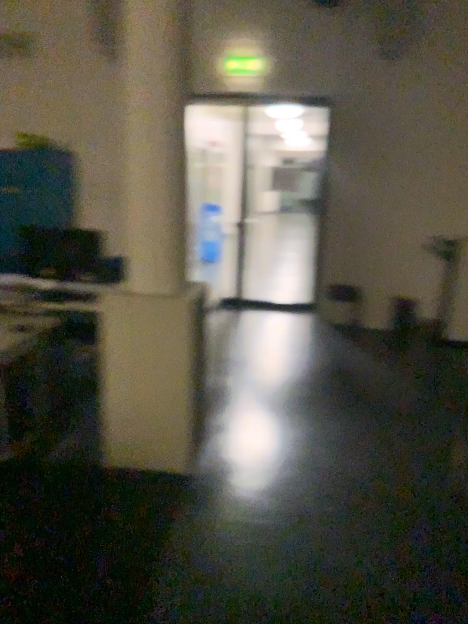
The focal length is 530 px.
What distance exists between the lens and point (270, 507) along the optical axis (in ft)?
8.30

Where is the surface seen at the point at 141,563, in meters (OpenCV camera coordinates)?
(-0.37, 1.05, 2.14)

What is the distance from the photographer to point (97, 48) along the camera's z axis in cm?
241

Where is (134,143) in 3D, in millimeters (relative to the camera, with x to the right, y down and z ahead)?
(-475, -774, 2535)

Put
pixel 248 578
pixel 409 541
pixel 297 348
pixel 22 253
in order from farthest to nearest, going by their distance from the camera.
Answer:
pixel 297 348 > pixel 22 253 > pixel 409 541 > pixel 248 578

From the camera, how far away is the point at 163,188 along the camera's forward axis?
2627 mm

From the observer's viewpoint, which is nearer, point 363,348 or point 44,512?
point 44,512

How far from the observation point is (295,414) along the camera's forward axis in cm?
353

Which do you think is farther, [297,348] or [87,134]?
[297,348]

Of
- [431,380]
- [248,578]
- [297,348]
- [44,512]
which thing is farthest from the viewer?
[297,348]

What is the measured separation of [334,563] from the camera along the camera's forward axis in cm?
218

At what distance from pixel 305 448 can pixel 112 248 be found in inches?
62.4

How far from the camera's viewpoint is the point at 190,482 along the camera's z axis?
2719 mm

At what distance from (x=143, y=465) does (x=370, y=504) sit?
1200 millimetres

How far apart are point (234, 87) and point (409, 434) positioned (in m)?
2.29

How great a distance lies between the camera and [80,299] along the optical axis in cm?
333

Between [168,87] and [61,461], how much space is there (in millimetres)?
2007

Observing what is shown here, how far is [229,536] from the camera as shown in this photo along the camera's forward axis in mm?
2320

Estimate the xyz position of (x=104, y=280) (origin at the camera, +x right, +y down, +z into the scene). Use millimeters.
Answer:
(-641, -124, 2643)

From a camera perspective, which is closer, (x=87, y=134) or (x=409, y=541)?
(x=409, y=541)

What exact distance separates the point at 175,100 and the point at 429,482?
2.33 m

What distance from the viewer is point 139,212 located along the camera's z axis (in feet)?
8.60

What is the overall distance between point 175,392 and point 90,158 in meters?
1.24
